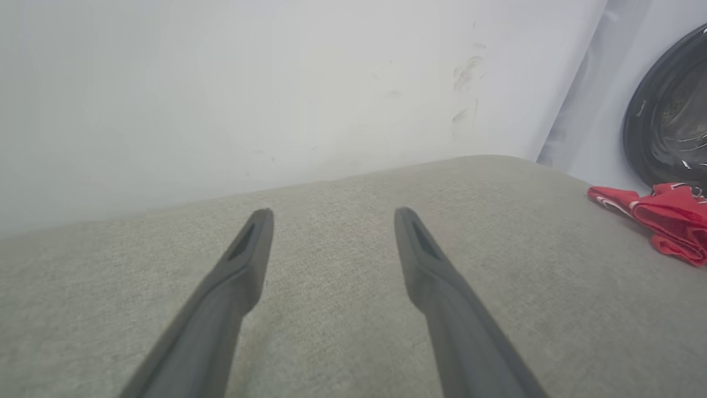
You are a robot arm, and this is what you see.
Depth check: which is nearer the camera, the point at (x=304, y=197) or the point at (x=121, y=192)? The point at (x=304, y=197)
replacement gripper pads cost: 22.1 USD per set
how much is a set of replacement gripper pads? A set of replacement gripper pads costs 22.1 USD.
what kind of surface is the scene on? It's a plain, grey-beige speckled floor-like surface.
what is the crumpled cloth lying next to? It's lying in front of a white panel with a round, dark-rimmed glass door.
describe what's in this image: Two dark gripper fingers point over a plain greyish surface, with a scuffed white panel behind and a crumpled red cloth near a round dark-rimmed glass door at the right.
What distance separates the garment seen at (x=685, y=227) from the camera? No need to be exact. ~0.29 m
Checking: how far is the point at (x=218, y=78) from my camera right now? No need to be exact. ~0.37 m
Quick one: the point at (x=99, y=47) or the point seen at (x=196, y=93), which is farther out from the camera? The point seen at (x=196, y=93)
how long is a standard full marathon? A standard marathon is about 42.2 km long.
